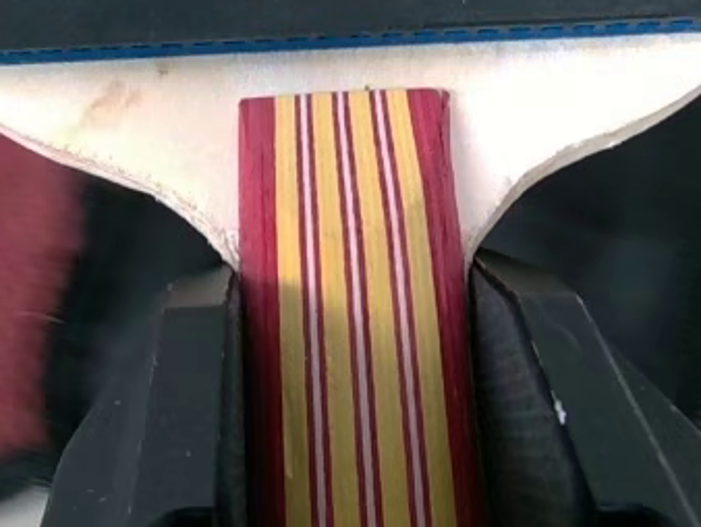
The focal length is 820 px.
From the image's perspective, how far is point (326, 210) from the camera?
86mm

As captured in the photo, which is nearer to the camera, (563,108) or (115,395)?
(115,395)

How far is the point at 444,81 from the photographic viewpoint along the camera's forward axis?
9.8cm

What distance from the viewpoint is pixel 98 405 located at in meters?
0.067

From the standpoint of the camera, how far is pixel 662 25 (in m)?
0.101

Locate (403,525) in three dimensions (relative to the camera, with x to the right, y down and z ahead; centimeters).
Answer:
(0.5, 2.4, 7.7)

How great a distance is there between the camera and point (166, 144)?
96mm

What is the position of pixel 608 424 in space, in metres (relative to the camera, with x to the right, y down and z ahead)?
(0.020, 0.012, 0.066)

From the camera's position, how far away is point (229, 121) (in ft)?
0.317

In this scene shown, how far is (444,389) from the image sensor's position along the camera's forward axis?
81 mm

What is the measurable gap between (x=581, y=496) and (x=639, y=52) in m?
0.059

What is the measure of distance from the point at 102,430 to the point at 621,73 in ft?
0.235

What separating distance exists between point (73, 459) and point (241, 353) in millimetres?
22

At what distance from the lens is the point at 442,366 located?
0.081m

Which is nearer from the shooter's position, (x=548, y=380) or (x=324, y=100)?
(x=548, y=380)

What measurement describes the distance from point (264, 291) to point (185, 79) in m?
0.032

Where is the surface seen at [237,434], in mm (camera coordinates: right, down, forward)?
(-10, 15, 71)

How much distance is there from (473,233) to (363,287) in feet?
0.053

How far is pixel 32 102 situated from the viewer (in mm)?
98

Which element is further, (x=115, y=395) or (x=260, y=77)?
(x=260, y=77)
